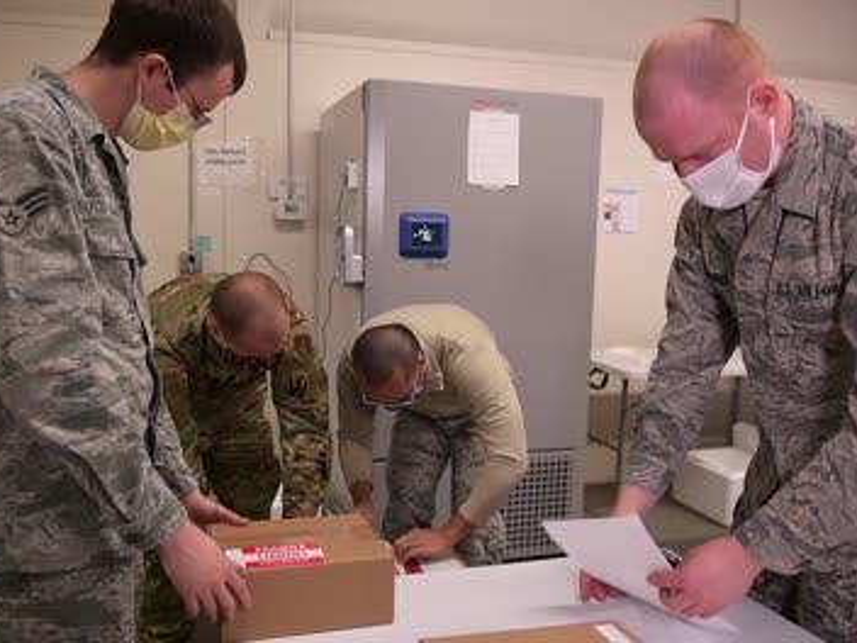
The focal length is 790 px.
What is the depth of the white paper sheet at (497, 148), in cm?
272.4
